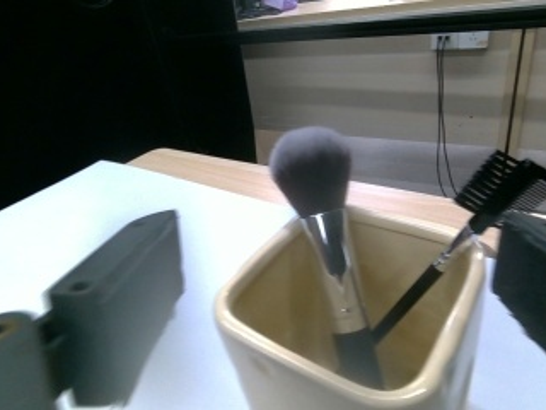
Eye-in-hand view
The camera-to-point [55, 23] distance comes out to 1.26 m.
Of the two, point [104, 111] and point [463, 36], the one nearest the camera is point [463, 36].
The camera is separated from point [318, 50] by 1.46 m.
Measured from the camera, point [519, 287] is 0.08 m away.
